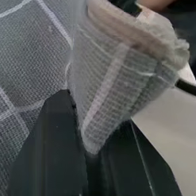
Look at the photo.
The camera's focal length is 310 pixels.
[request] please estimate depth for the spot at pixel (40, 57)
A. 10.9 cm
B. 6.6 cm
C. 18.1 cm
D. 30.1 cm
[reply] A
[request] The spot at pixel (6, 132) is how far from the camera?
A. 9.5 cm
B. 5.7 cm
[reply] A
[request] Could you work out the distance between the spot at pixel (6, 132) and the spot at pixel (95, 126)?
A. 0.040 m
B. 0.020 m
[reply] A
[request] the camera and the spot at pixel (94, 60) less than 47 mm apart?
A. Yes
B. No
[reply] B
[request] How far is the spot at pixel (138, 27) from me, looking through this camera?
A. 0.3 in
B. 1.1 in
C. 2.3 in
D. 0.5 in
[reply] C
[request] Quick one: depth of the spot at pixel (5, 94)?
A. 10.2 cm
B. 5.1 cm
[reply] A
